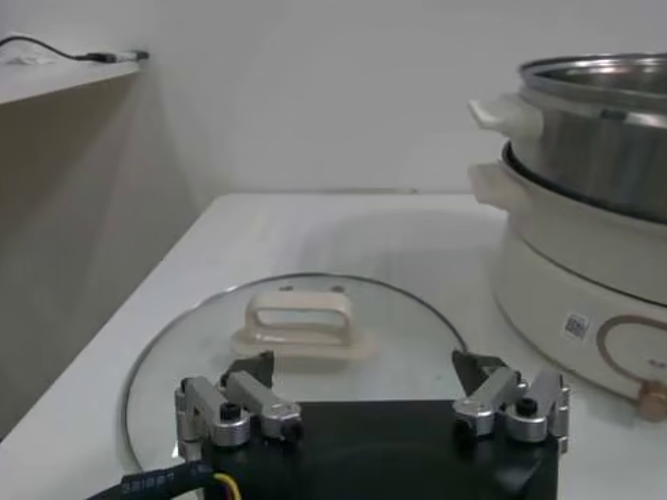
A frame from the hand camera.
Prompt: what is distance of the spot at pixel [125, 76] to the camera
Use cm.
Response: 72 cm.

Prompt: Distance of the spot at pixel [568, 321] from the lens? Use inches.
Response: 13 in.

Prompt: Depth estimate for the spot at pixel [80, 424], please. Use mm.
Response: 338 mm.

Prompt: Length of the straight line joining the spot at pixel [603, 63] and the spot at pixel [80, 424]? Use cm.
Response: 56 cm.

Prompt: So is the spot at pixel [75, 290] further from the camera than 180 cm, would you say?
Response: No.

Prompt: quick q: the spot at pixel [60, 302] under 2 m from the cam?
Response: Yes.

